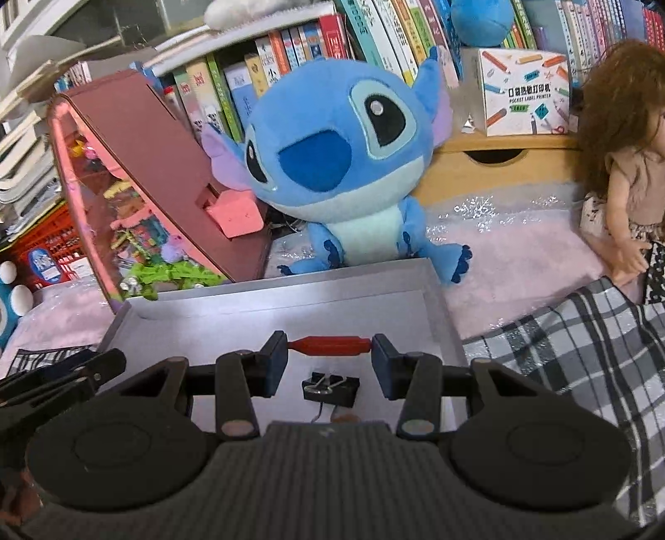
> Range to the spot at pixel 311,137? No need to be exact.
171 mm
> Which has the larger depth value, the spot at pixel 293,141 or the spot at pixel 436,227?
the spot at pixel 436,227
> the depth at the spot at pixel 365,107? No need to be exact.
167 mm
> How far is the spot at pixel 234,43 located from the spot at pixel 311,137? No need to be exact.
181 mm
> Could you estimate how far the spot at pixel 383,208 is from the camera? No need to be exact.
219 mm
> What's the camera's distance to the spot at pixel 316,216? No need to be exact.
220 mm
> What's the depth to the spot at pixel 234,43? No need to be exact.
240 mm
